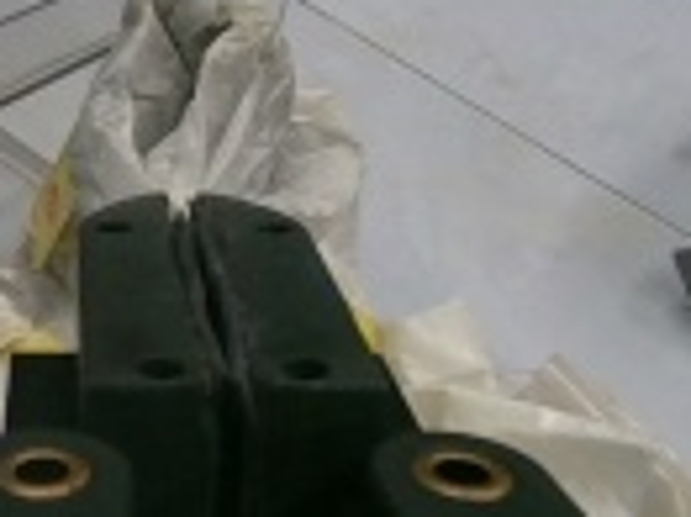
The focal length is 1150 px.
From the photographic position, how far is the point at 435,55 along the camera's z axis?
0.47 meters

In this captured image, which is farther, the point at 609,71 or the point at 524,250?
the point at 609,71

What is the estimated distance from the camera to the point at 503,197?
0.867 feet

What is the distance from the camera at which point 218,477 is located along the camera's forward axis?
82 millimetres

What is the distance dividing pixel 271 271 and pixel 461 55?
0.39 metres

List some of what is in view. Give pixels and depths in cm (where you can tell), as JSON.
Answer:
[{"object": "white crumpled packet", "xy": [197, 92]}, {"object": "drawer", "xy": [535, 308], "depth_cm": 27.5}]

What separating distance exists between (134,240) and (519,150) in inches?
6.39

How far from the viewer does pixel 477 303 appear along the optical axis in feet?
0.92

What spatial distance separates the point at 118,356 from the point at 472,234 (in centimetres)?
19.8

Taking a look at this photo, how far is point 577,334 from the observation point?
0.27m

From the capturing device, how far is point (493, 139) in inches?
10.12

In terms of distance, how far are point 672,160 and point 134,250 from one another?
38.0 cm

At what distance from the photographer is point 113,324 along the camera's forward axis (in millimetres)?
86

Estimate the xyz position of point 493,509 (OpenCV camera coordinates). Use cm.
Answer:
(0.8, 1.5, 7.2)

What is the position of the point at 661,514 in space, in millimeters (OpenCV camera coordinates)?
(57, 48, 236)

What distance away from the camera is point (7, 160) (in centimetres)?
27.2
